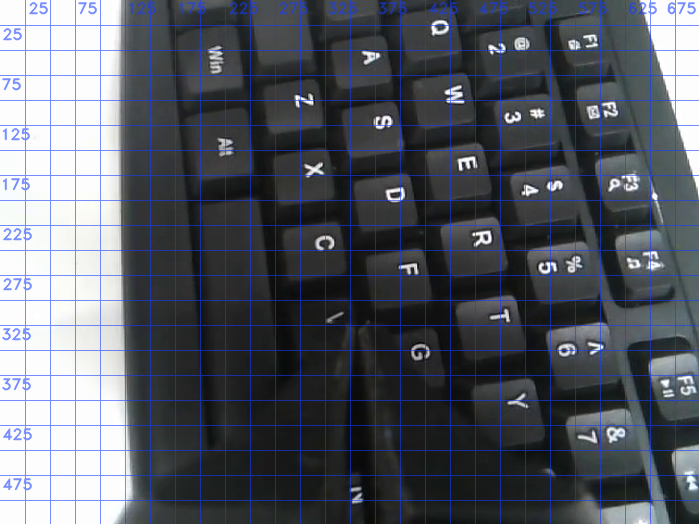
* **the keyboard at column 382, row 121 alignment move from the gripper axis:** 0.7 cm right; 5.4 cm up
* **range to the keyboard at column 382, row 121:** 13.5 cm
